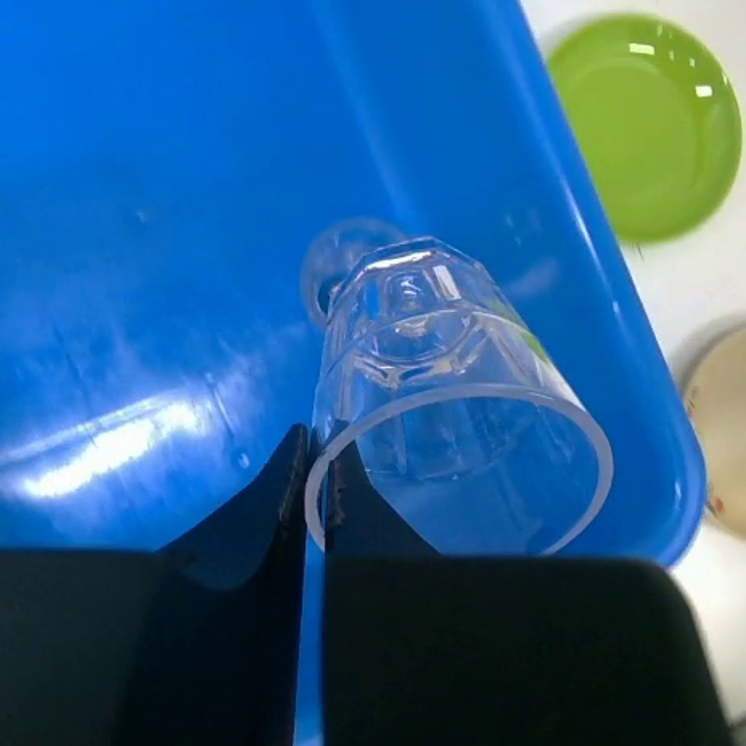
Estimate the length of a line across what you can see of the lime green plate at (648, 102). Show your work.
Physical span: about 14.5 cm
Opposite edges: (615, 16), (698, 222)
Apparent span = sqrt((698 - 615)^2 + (222 - 16)^2) = 222 px
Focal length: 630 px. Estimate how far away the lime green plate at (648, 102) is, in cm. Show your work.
Depth = focal length * physical span / apparent span = 630 * 14.5 / 222 = 41.1 cm
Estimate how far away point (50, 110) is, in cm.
35.9
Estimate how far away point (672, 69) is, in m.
0.418
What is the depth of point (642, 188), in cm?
41.5
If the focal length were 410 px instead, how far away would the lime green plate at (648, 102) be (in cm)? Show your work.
Depth = focal length * physical span / apparent span = 410 * 14.5 / 222 = 26.8 cm
